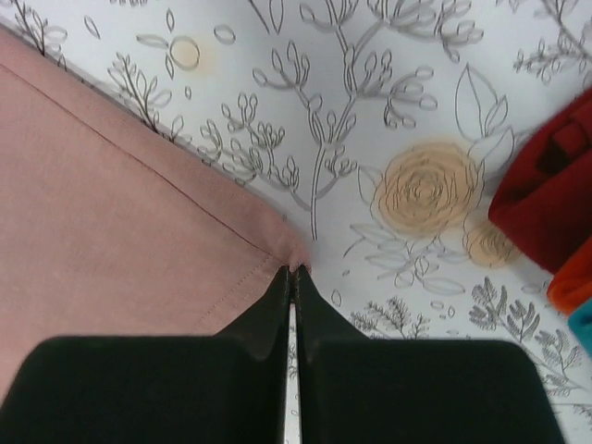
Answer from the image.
Where along the depth axis is the spot at pixel (181, 34), counting from the camera? Tell me briefly.
Answer: Roughly 10.9 cm.
Could you tell me how far apart the spot at pixel (141, 227) and the spot at pixel (181, 34) really are? Tell me briefly.
Answer: Close to 7.1 cm.
What's the depth to the spot at pixel (141, 227)? Answer in a sentence.
Answer: I'd say 14.0 cm.
What depth would a depth sensor at the camera report for the spot at pixel (182, 312)? Tell me briefly.
Answer: Around 16.0 cm.
How far off is the spot at pixel (337, 314) from whoever took this picture? Tell me briefly.
Answer: Somewhere near 9.4 cm.
